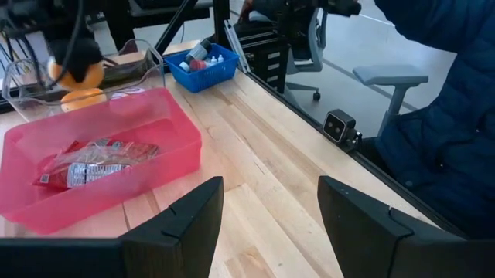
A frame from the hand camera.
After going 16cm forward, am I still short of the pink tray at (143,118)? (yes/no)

Yes

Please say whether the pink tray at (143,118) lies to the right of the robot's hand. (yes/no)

No

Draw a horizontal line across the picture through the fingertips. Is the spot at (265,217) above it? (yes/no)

No

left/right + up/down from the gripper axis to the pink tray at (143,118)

Left: 22.0cm and down: 7.0cm

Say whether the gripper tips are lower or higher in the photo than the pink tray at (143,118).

Lower

